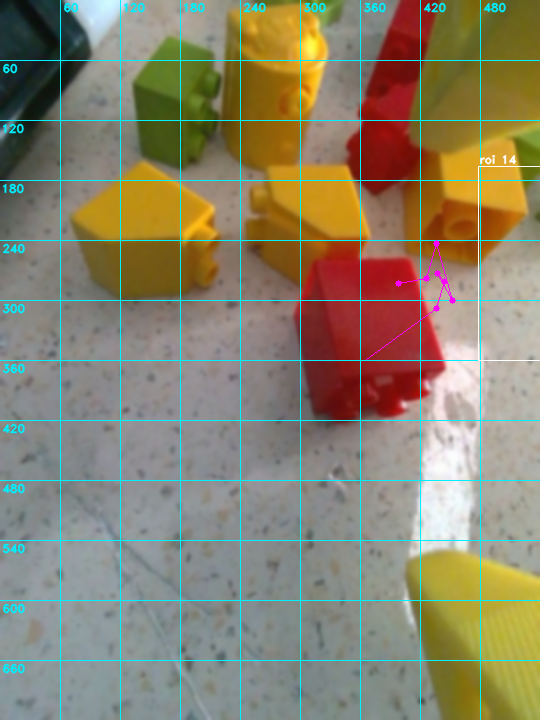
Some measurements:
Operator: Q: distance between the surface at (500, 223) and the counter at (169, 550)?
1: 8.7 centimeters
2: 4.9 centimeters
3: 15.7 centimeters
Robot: 3
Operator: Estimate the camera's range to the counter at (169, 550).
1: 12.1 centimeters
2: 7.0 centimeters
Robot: 1
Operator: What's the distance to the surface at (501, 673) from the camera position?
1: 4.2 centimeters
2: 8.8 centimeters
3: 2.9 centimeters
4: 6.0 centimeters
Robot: 4
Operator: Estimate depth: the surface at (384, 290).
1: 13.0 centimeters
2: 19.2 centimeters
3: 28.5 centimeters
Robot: 1
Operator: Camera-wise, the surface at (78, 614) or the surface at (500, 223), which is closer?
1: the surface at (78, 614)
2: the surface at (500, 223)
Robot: 1
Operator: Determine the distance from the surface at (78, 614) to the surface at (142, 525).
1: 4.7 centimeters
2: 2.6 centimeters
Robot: 2
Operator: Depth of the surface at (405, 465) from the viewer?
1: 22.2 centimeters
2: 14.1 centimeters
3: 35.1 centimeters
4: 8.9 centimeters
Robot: 2
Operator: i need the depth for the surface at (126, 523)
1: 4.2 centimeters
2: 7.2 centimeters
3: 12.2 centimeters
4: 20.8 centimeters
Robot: 3
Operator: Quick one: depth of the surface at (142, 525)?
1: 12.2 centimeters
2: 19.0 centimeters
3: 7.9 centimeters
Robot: 1
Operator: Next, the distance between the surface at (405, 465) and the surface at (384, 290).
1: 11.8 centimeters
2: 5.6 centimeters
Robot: 2
